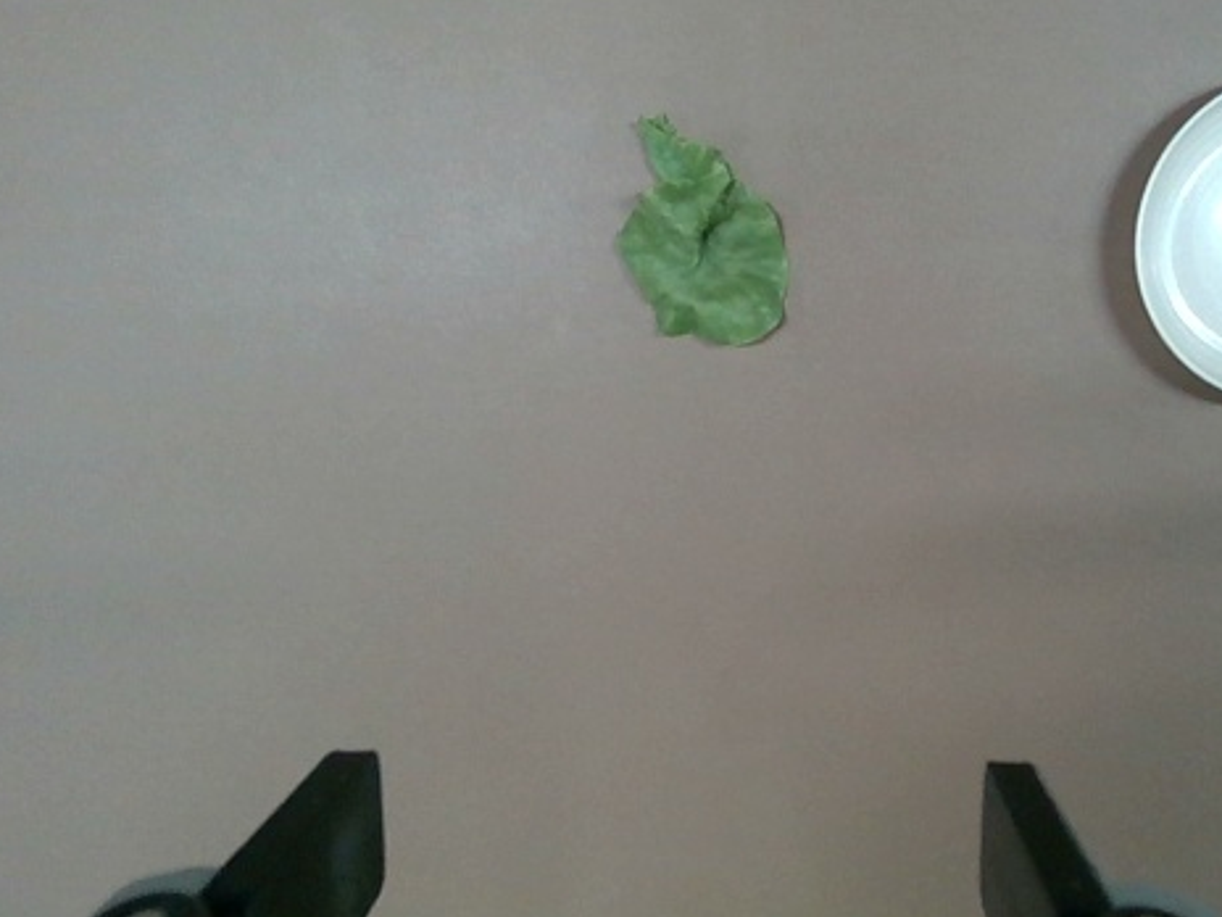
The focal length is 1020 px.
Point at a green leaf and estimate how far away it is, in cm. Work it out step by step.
Pixel: (701, 243)
Edges: (690, 332), (724, 156)
Span in pixels = √((724 − 690)² + (332 − 156)²) = 179 px
Physical span ≈ 10.8 cm
Depth = focal length × physical span / span in pixels = 1020 × 10.8 / 179 = 61.5 cm
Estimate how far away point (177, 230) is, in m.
0.638
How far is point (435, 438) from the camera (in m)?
0.654
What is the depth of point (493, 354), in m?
0.645
